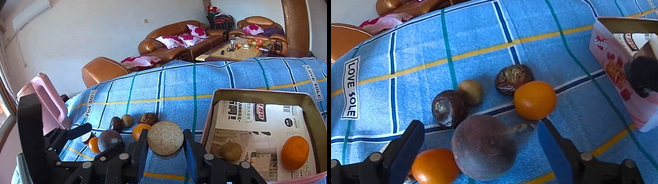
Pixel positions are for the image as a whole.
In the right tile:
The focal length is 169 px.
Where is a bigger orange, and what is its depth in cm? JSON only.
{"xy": [535, 99], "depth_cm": 13.6}
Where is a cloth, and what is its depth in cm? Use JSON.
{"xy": [419, 43], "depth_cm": 21.2}
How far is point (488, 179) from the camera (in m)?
0.100
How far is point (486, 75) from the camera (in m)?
0.195
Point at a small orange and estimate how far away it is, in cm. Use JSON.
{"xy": [435, 169], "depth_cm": 10.8}
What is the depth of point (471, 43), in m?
0.210
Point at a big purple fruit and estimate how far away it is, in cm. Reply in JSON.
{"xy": [484, 151], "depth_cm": 9.7}
